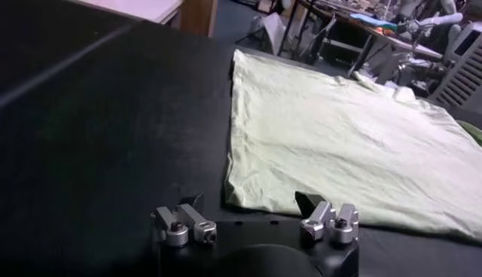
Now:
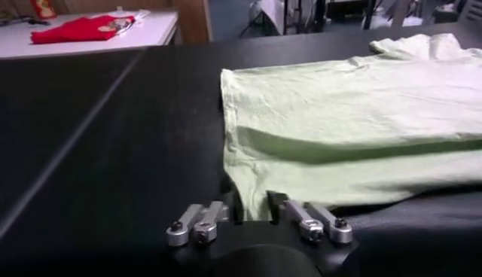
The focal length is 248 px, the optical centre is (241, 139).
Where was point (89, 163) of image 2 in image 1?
[28, 127]
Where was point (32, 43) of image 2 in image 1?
out of view
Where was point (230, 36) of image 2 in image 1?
[227, 40]
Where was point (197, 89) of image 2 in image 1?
[185, 82]
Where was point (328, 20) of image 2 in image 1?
[320, 58]
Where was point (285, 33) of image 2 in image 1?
[279, 55]
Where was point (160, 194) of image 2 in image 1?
[107, 192]
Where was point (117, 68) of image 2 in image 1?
[102, 29]
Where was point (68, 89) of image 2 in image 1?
[33, 31]
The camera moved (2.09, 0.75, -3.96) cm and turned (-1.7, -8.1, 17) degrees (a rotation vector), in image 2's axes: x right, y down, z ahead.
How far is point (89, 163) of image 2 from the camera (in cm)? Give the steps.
Match in image 1: (28, 127)
Lens distortion: small
Corrected for the turn = (28, 127) rotated by (1.7, 8.1, -17) degrees = (87, 173)
Shift in y = 173 - 163 = 10 px
Pixels from centre = 173 - 139 = 34 px
Depth = (focal length * move down - pixels from centre * move ahead) / shift = (248 * 0.75 - 34 * (-3.96)) / 10 = (186 - (-134.64)) / 10 = 320.64 / 10 = 32.1 cm
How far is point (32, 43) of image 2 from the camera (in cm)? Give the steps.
Match in image 1: out of view, so can't triangulate
Depth ~ 76.8 cm
